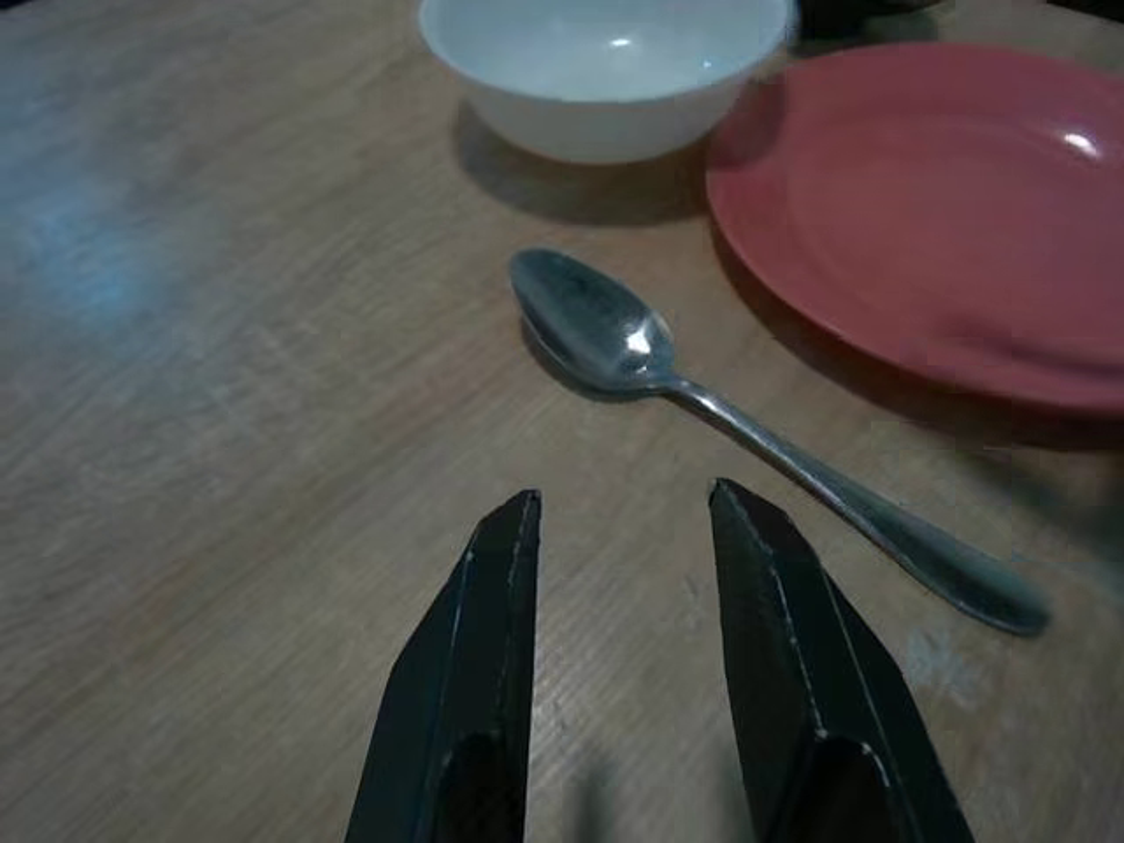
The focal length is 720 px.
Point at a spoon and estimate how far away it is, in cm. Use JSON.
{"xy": [587, 325], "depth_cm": 24.5}
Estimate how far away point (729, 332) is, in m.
0.26
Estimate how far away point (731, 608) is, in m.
0.09
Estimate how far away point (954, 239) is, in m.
0.28
